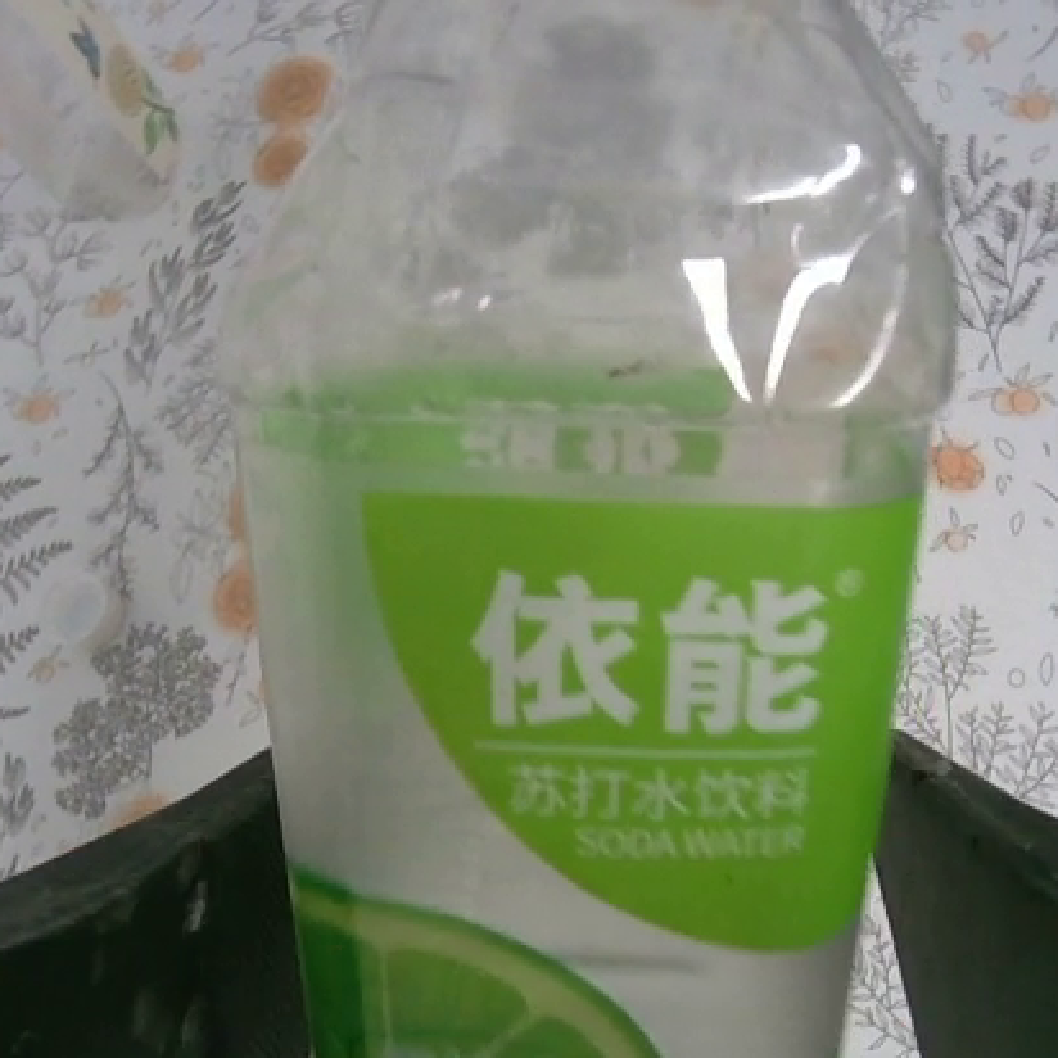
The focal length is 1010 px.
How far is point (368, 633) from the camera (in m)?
0.07
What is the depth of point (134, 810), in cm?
39.3
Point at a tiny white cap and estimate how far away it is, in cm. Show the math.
Pixel: (80, 604)
Endpoints: (63, 640), (104, 584)
Apparent size = √((104 - 63)² + (640 - 584)²) = 69 px
True size ≈ 2.9 cm
Distance from the camera = focal length · true size / apparent size = 1010 · 2.9 / 69 = 42.4 cm
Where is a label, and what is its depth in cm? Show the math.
Pixel: (656, 681)
Endpoints: (636, 914), (640, 503)
Apparent size = √((640 - 636)² + (914 - 503)²) = 411 px
True size ≈ 3.1 cm
Distance from the camera = focal length · true size / apparent size = 1010 · 3.1 / 411 = 7.6 cm
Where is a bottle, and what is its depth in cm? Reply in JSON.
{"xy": [617, 627], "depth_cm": 7.0}
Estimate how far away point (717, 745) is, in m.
0.07
